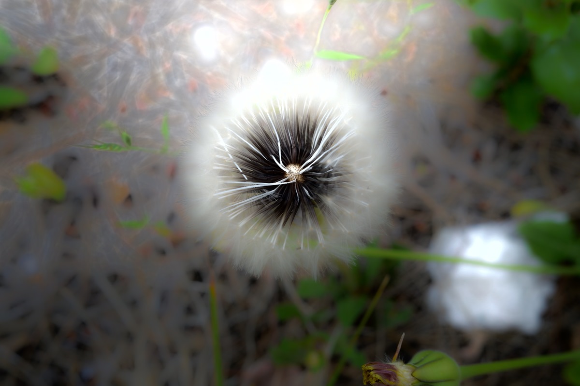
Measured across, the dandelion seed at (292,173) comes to 4.5 cm.
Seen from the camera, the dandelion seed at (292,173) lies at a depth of 11.7 cm.
